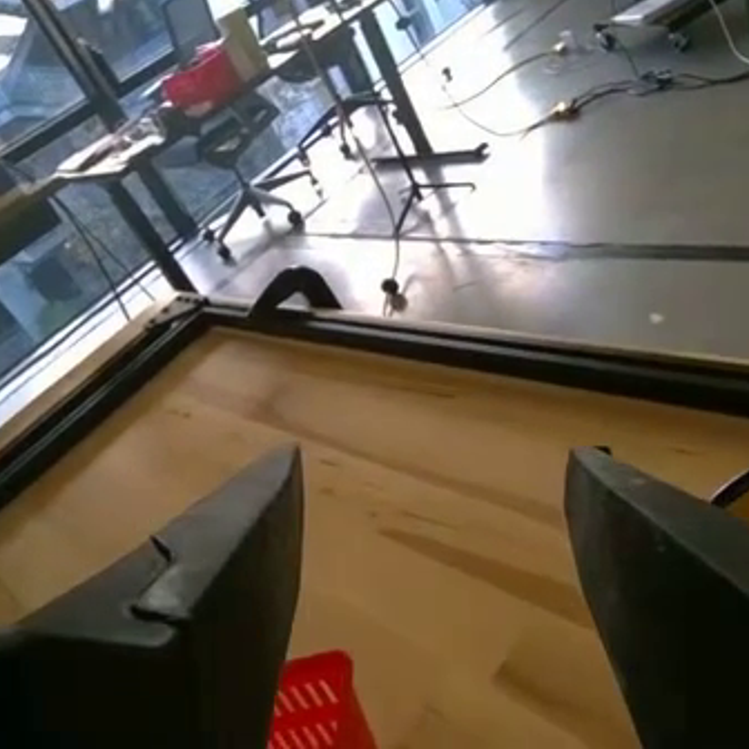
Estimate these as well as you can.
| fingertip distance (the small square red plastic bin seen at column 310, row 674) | 22.4 cm |
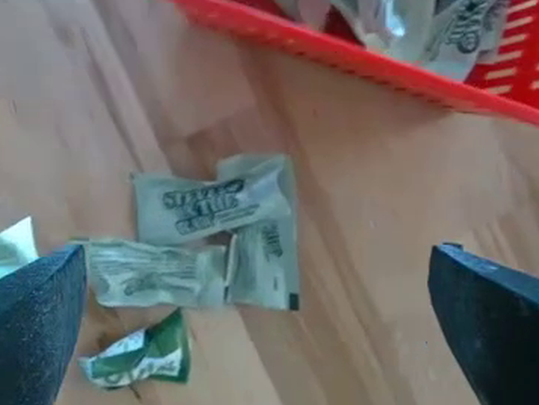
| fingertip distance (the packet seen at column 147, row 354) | 10.5 cm |
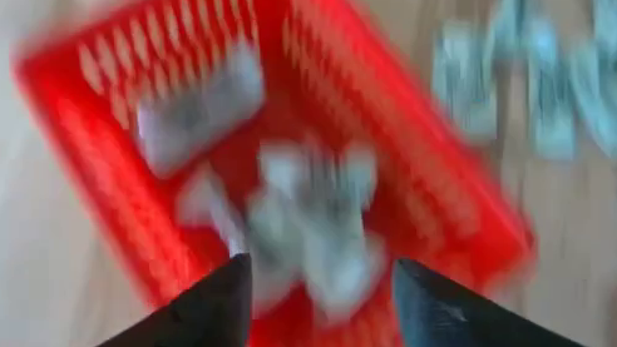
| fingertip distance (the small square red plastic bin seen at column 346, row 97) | 9.4 cm |
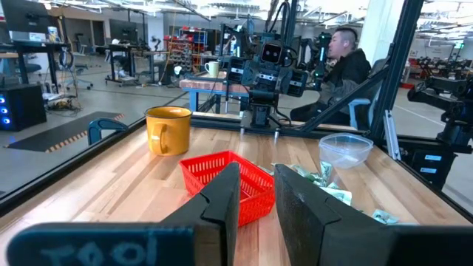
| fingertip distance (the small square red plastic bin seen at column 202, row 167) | 34.6 cm |
